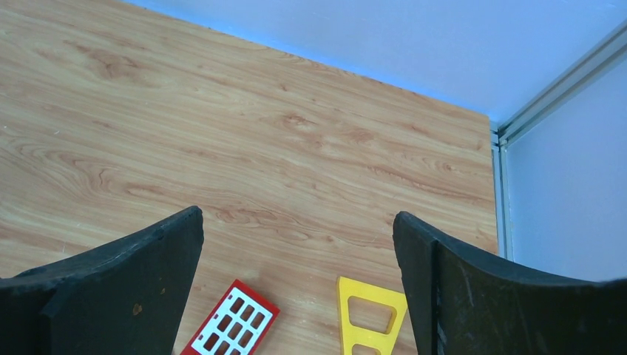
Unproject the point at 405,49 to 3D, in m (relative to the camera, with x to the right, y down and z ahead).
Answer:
(0.166, -0.220, 0.550)

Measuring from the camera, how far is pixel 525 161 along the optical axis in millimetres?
569

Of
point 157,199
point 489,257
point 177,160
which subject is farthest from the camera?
point 177,160

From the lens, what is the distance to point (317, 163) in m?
0.502

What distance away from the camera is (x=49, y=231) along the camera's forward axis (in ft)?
1.267

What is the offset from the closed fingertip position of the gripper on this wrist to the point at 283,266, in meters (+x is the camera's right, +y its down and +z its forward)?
(-0.029, 0.102, 0.269)

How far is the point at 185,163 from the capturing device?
46.2 centimetres

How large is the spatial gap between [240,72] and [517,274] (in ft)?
1.831

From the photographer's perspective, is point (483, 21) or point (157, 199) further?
point (483, 21)

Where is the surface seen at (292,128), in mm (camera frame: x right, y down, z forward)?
(-29, -78, 524)

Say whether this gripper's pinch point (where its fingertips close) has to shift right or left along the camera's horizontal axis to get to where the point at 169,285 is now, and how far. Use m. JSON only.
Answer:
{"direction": "left", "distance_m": 0.043}

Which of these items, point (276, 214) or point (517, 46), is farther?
point (517, 46)

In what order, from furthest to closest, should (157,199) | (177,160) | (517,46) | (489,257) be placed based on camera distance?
(517,46)
(177,160)
(157,199)
(489,257)

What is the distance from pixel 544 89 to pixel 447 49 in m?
0.187

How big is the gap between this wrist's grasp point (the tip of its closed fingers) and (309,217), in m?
0.311

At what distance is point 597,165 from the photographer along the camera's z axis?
1.407 feet

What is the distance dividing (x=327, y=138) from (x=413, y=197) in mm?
169

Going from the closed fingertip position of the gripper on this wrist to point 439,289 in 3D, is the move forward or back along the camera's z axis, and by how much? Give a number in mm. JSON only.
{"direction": "back", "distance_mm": 56}

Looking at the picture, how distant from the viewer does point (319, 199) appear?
0.473 metres

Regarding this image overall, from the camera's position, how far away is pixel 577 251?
421 millimetres

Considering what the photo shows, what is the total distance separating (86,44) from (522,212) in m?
0.795

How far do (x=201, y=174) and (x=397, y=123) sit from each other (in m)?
0.347

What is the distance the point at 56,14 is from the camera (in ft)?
1.789

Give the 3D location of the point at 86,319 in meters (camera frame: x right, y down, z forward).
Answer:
(-0.050, 0.032, 0.070)

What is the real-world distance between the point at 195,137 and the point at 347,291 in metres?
0.314

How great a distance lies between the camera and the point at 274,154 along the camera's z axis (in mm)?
495
